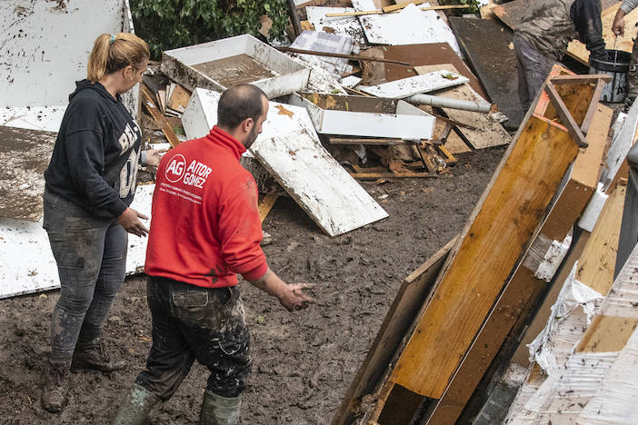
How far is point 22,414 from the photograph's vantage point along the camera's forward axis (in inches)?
178

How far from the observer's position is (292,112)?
7.42 m

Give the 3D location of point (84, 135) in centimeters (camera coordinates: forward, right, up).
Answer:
(413, -107, 35)

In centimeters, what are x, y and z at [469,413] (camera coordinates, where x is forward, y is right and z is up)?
(300, 48, -64)

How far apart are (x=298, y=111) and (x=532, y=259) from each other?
15.7ft

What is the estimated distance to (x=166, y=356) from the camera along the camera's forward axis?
3954 mm

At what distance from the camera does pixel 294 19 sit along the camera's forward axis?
31.5 ft

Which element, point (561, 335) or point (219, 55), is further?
point (219, 55)

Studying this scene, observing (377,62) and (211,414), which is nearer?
(211,414)

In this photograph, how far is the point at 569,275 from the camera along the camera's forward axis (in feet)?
8.41

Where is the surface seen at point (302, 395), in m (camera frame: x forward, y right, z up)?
(5.00, -0.09, -0.99)

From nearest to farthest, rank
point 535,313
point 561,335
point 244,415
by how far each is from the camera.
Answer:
point 561,335 < point 535,313 < point 244,415

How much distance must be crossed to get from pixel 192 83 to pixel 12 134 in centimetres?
178

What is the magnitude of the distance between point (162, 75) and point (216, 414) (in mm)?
4688

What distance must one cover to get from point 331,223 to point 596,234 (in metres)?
4.46

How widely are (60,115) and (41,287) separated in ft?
6.32

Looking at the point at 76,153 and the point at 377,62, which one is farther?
the point at 377,62

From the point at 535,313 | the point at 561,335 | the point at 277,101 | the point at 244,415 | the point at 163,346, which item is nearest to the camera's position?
the point at 561,335

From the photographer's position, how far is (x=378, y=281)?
6.41 m

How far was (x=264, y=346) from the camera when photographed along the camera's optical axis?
17.9ft

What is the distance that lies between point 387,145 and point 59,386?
14.3 feet

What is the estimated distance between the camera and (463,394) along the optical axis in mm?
2954

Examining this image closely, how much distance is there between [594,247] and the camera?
2516mm
